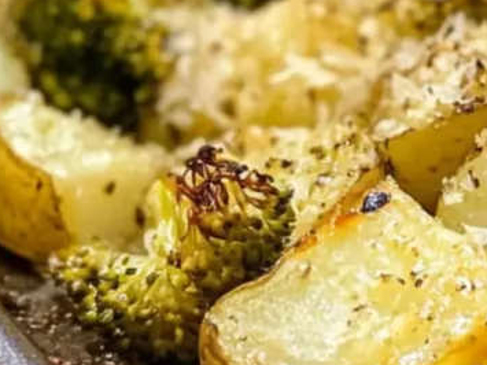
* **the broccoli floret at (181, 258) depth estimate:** 270 millimeters
